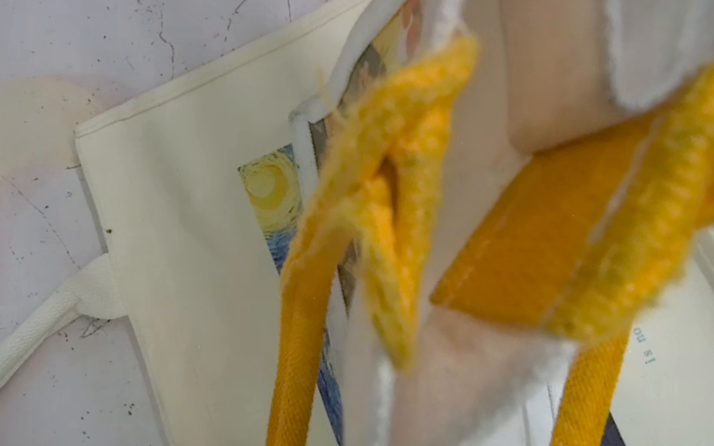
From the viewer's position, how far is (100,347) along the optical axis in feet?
1.065

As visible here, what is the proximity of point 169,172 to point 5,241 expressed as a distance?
121 millimetres

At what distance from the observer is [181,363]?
0.309 metres

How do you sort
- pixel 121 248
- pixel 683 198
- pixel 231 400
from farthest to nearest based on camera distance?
pixel 121 248, pixel 231 400, pixel 683 198

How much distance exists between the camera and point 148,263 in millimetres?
317

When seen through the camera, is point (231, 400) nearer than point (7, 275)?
Yes

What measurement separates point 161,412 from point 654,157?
0.312 m

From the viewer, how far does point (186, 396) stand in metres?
0.308

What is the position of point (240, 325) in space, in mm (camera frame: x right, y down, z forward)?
(-69, 56, 304)

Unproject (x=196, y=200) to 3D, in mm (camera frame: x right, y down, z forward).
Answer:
(-100, -14, 321)

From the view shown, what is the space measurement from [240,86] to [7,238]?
0.181 meters

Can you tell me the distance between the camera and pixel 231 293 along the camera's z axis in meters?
0.307

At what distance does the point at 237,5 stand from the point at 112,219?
6.04 inches

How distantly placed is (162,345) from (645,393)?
27.2cm

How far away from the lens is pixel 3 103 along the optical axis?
1.157 ft

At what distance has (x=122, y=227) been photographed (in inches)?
12.75

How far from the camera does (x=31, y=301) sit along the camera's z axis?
1.098ft

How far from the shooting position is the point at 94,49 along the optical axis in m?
0.349

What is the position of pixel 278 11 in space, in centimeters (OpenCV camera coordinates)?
(-5.1, -13.0, 33.6)

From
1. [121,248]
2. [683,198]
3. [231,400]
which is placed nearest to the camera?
[683,198]

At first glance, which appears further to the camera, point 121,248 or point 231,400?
point 121,248
